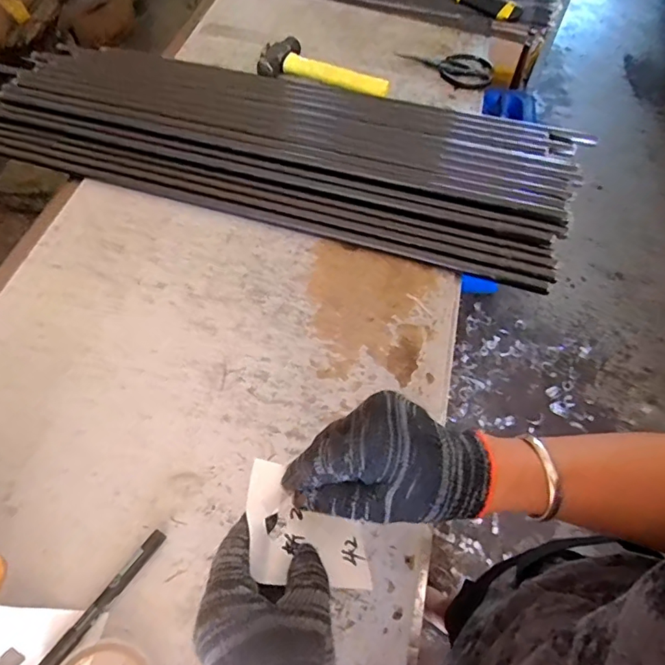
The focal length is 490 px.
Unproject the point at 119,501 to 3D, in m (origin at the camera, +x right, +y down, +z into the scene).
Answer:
(-0.217, 0.172, 0.497)

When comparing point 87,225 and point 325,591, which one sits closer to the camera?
point 325,591

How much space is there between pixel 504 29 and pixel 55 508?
1.15 meters

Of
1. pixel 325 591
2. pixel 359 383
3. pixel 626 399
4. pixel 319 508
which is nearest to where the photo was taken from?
pixel 325 591

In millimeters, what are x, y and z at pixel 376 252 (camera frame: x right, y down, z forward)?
(62, -112, 686)

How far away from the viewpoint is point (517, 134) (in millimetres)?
780

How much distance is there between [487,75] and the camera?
906mm

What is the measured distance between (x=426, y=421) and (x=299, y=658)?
16.2 cm

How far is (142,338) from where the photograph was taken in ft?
1.97

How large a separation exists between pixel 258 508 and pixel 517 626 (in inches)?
7.60

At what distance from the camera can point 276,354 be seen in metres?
0.59

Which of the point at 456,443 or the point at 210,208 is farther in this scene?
the point at 210,208

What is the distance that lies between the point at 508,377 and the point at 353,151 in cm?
99.3

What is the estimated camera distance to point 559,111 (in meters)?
2.26

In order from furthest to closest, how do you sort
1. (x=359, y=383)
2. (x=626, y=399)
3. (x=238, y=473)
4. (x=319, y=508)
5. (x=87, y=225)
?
1. (x=626, y=399)
2. (x=87, y=225)
3. (x=359, y=383)
4. (x=238, y=473)
5. (x=319, y=508)

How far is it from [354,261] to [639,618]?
52.3cm

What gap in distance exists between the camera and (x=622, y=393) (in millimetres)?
1475

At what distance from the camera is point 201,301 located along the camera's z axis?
63.1 cm

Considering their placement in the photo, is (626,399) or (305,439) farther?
(626,399)

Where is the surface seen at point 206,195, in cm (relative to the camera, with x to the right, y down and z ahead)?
(-18.8, -20.3, 72.4)

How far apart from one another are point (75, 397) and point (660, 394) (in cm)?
158.4

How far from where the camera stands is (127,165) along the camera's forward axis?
759 mm

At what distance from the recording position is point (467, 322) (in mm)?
1597
